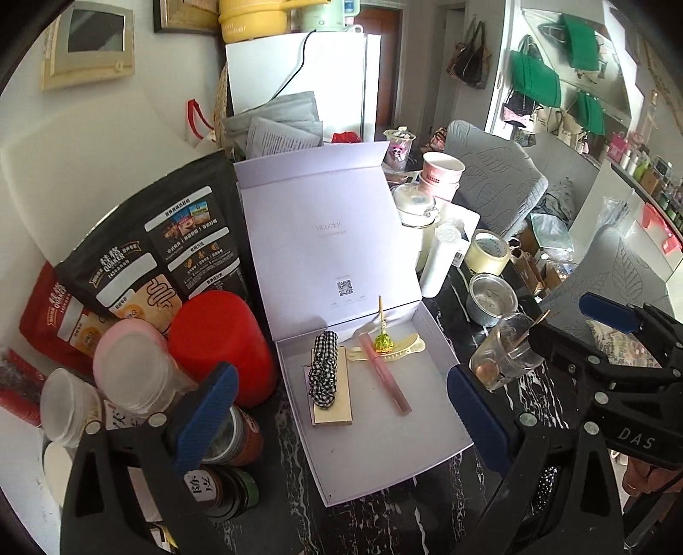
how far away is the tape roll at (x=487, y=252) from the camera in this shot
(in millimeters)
approximately 507 mm

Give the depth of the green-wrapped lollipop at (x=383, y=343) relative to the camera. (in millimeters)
approximately 350 mm

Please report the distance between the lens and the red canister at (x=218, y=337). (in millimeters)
approximately 235 mm

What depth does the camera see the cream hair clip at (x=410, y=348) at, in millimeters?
approximately 354 mm

